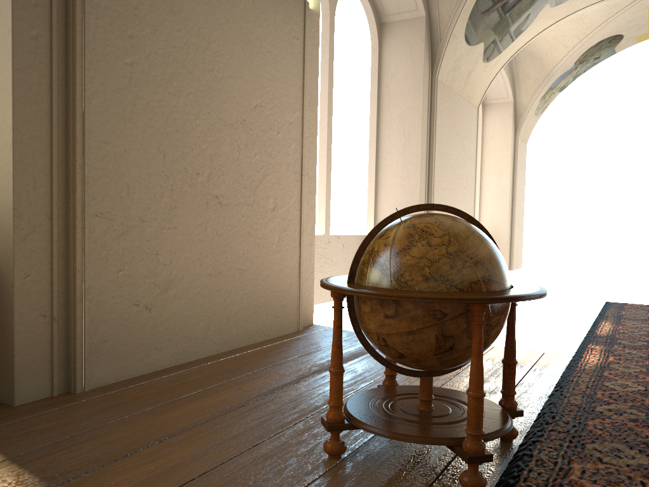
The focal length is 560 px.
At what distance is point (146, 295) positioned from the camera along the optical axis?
4.78 m

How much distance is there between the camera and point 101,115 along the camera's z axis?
4304 millimetres

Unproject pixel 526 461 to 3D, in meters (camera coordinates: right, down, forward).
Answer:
(1.11, 1.14, 3.10)

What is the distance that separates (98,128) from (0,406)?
83.3 inches

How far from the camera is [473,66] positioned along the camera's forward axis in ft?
39.9

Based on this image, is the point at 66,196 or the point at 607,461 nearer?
the point at 607,461

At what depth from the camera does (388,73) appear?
35.6 feet

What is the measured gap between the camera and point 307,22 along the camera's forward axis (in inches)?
267

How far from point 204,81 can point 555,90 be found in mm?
15603

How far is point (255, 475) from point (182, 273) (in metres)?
2.59

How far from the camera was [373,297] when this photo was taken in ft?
9.07

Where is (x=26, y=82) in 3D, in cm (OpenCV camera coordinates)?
(-205, -119, 388)

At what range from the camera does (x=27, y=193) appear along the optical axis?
3.92 meters

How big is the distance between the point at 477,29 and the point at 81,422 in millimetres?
10523

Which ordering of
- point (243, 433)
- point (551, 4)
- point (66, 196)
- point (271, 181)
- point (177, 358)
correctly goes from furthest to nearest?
point (551, 4) > point (271, 181) > point (177, 358) > point (66, 196) > point (243, 433)

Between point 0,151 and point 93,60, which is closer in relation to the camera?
point 0,151

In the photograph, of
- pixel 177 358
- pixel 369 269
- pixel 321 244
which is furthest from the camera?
pixel 321 244

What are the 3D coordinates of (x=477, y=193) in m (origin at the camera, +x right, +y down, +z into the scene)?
(4.86, -1.95, 17.83)

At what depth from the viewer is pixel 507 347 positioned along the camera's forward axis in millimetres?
3425

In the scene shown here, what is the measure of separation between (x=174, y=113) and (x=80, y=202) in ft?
4.12

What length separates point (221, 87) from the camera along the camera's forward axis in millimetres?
5483

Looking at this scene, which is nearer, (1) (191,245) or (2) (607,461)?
(2) (607,461)

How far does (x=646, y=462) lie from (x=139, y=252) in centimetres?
387
